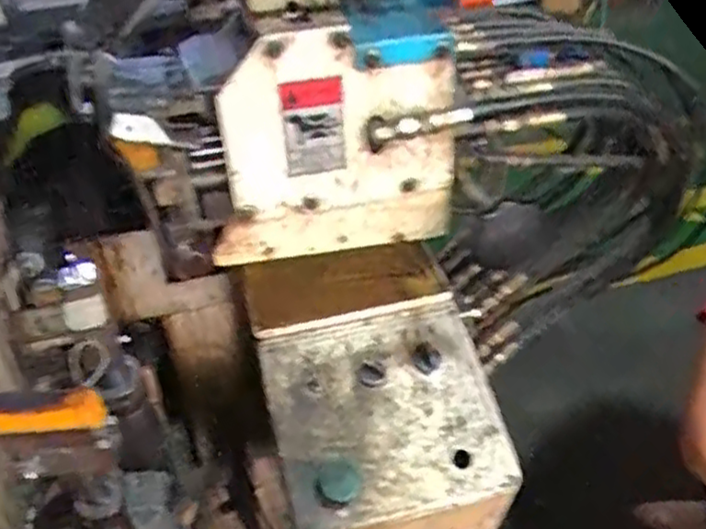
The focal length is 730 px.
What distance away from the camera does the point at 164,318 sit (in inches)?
39.13

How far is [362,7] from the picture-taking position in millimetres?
687

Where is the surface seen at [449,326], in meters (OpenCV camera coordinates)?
(0.108, 0.070, 0.822)

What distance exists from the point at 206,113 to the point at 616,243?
50.4 cm

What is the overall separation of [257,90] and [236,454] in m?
0.806

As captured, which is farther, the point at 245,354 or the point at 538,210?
the point at 245,354

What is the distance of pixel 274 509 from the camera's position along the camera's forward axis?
1163 millimetres

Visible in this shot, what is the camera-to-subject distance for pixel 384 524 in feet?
2.344

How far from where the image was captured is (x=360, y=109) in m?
0.628

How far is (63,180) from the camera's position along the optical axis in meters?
0.799

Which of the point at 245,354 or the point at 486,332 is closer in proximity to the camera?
the point at 486,332

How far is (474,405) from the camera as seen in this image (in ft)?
2.540

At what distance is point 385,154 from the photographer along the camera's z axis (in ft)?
2.145

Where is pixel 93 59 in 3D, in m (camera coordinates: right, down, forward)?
(-0.226, -0.179, 0.635)

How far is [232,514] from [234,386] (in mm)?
233

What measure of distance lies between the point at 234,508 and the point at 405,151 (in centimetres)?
82.1

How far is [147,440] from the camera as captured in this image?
0.749 metres

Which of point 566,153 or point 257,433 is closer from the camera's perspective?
point 566,153

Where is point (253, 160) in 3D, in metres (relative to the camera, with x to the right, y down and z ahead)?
(-0.086, -0.090, 0.631)

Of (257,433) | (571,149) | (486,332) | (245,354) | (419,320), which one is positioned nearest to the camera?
(571,149)

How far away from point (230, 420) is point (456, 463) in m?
0.571

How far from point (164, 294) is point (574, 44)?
1.931ft

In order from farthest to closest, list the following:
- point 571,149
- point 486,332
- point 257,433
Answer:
1. point 257,433
2. point 486,332
3. point 571,149
